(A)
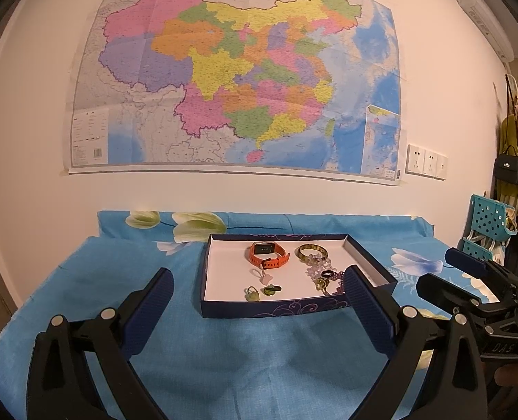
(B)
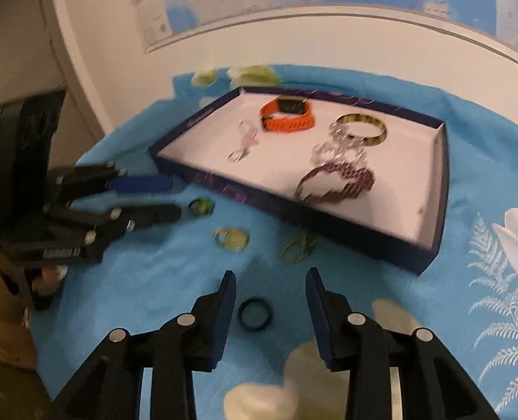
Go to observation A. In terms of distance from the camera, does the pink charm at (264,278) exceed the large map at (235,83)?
No
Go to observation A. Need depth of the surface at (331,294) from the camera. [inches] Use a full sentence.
The surface at (331,294) is at a depth of 11.6in.
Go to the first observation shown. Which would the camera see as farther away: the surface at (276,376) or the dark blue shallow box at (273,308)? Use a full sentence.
Measured from the camera, the farther of the surface at (276,376) and the dark blue shallow box at (273,308) is the dark blue shallow box at (273,308).
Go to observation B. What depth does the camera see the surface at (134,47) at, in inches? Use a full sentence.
The distance between the lens and the surface at (134,47) is 20.5in.
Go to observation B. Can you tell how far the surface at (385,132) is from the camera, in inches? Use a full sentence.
The depth of the surface at (385,132) is 8.5in.
